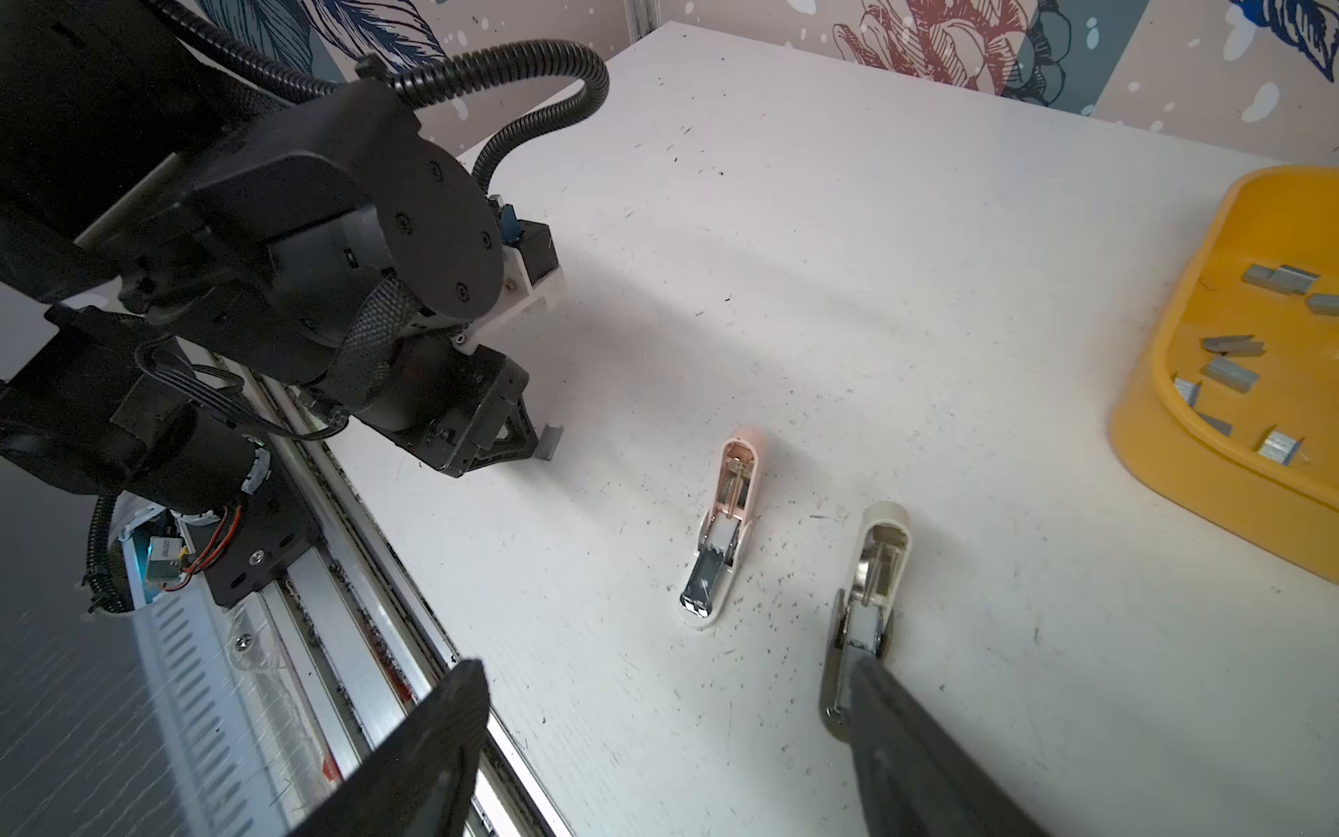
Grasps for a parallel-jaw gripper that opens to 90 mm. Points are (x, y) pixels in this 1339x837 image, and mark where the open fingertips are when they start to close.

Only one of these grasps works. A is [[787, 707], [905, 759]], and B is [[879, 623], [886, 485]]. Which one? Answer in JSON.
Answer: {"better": "B", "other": "slips"}

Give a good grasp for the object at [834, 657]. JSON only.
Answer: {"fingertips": [[818, 552], [937, 588]]}

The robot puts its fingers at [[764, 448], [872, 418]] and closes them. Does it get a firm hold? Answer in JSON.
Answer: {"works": false, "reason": "finger_hits_object"}

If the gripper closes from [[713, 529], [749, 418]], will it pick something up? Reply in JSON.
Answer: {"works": true}

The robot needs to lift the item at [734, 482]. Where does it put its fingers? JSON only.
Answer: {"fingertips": [[715, 462], [769, 495]]}

